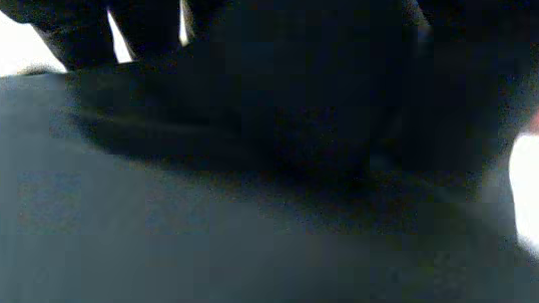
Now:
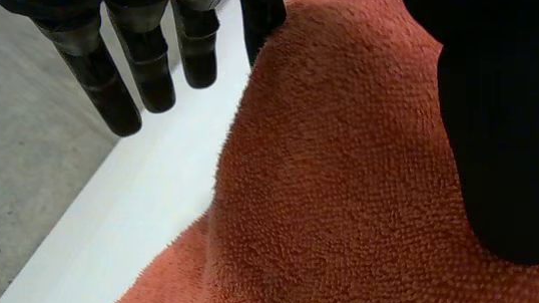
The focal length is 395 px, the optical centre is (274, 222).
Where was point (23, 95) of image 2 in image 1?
out of view
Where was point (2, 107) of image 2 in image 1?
out of view
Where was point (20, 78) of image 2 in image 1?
out of view
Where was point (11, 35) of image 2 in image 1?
out of view
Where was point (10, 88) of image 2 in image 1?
out of view
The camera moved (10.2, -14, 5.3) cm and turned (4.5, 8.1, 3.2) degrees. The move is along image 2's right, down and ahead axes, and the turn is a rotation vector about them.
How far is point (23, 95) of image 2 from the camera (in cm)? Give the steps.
Same point in image 1: out of view, so can't triangulate
Depth ≈ 47.3 cm
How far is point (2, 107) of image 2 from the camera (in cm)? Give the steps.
Same point in image 1: out of view, so can't triangulate
Depth ≈ 46.2 cm
